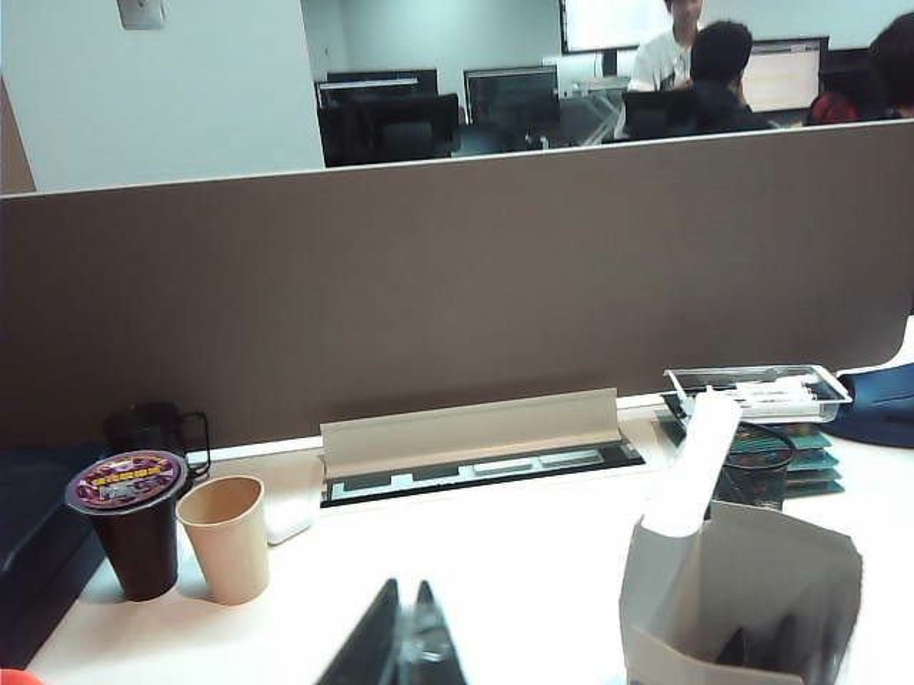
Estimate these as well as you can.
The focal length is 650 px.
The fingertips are 35.6 centimetres off the table.
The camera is 42.6 centimetres above the table.
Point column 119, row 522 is 10.1 centimetres above the table.
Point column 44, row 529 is 8.6 centimetres above the table.
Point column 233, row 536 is 7.8 centimetres above the table.
